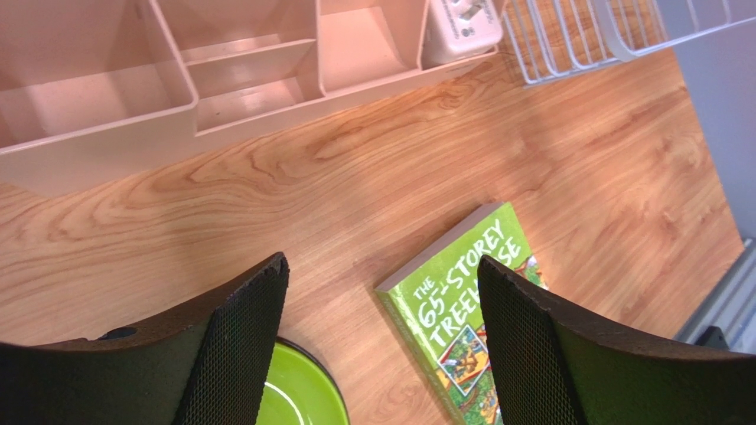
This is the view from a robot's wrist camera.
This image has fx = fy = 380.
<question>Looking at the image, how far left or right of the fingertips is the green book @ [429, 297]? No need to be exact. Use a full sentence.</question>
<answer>The left-right offset of the green book @ [429, 297] with respect to the end effector is 3 cm right.</answer>
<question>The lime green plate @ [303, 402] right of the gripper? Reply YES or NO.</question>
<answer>NO</answer>
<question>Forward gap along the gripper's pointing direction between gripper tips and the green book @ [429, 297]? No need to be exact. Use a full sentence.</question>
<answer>To be level with the green book @ [429, 297], the gripper must still advance 5 cm.</answer>
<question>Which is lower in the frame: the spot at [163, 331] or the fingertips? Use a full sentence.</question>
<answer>In the frame, the spot at [163, 331] appears lower than the fingertips.</answer>
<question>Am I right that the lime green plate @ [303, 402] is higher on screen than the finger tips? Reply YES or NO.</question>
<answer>NO.</answer>
